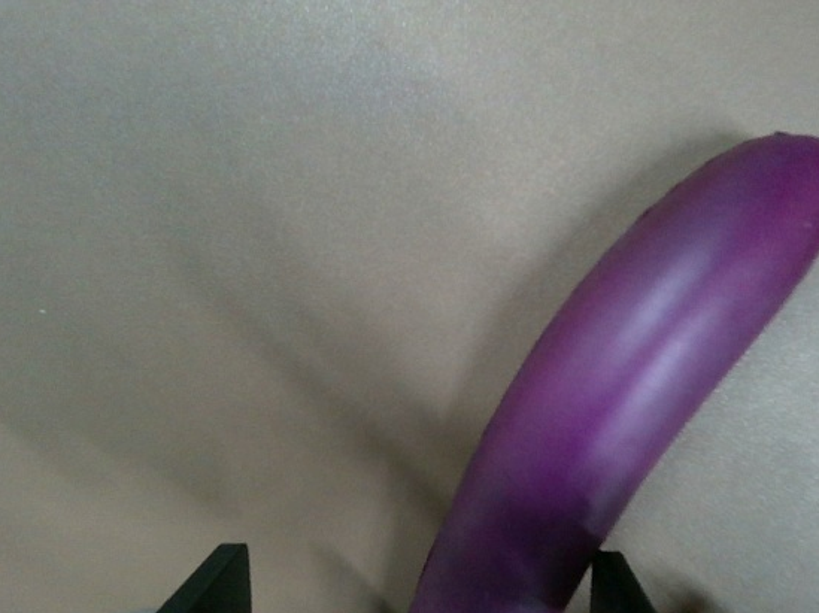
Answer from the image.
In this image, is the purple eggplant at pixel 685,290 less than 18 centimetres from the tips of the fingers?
Yes

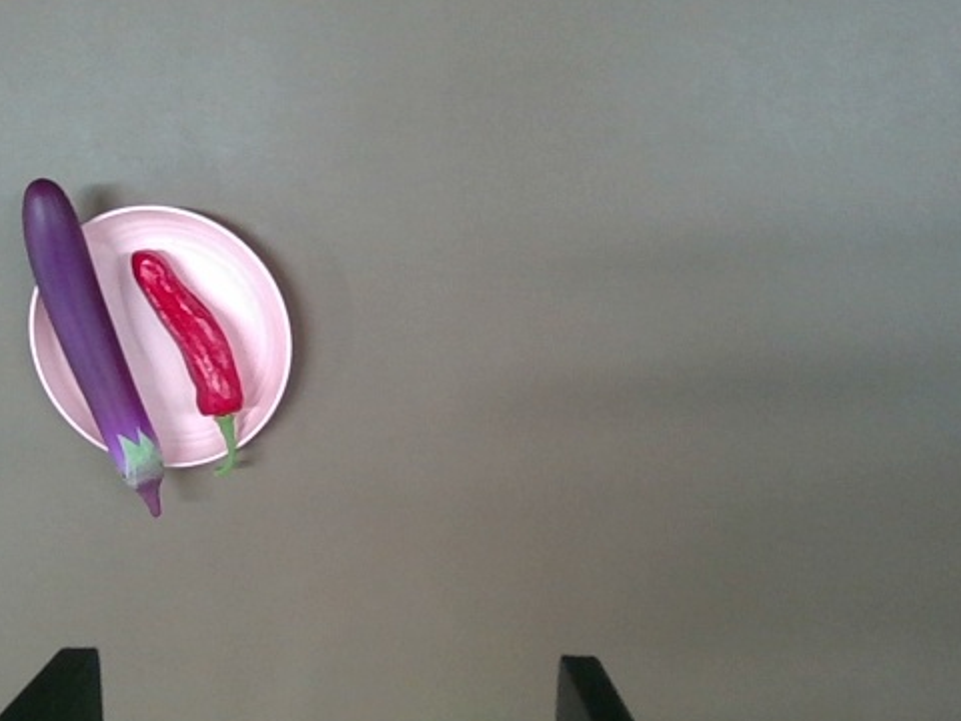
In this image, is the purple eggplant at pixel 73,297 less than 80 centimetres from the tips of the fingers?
Yes

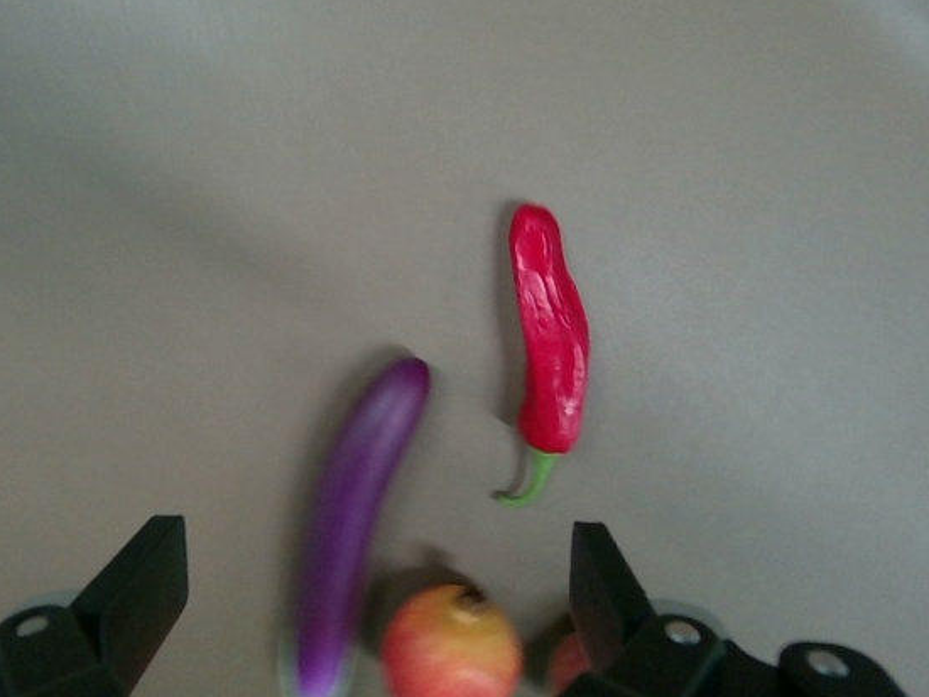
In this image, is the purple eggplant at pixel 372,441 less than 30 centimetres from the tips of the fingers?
Yes

